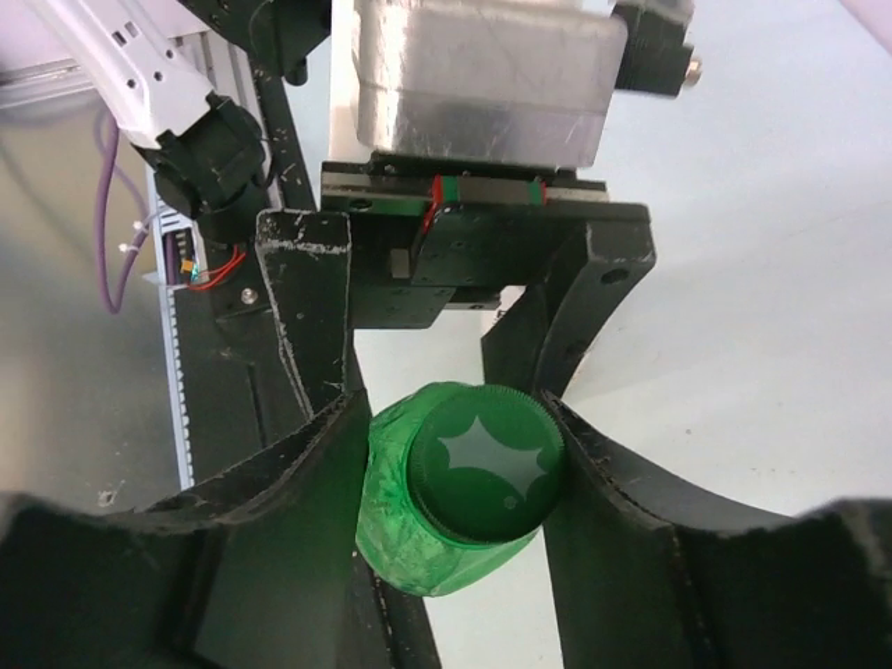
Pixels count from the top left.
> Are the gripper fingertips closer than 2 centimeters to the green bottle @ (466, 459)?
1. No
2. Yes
1
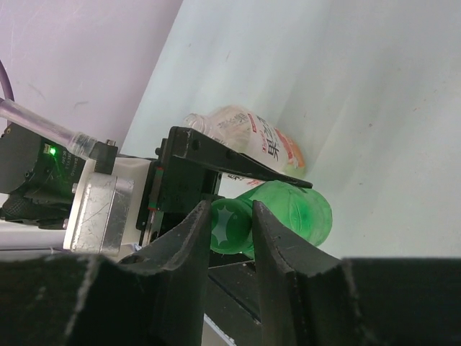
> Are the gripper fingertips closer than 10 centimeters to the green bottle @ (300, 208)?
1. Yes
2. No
1
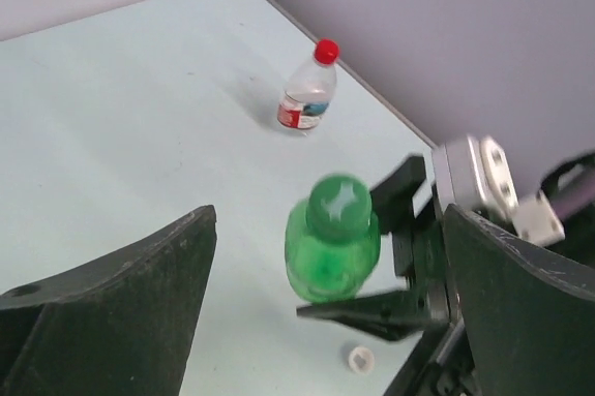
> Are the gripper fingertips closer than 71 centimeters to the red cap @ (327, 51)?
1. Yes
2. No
1
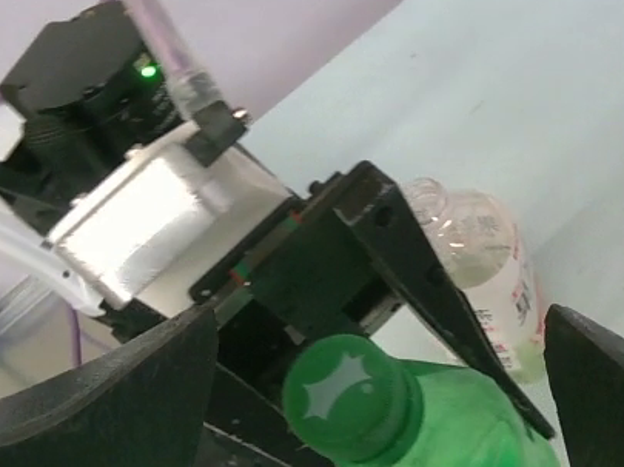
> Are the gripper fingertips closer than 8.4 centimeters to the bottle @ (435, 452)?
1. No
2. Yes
2
